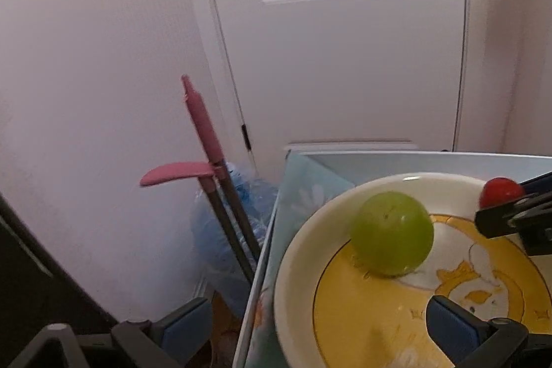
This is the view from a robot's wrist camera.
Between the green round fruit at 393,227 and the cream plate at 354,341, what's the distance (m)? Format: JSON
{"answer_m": 0.073}

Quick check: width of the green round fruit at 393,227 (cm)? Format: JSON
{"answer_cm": 5.2}

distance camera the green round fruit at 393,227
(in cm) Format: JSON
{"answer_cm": 21.7}

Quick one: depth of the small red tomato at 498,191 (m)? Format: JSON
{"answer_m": 0.205}

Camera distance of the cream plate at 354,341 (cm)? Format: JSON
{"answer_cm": 21.3}

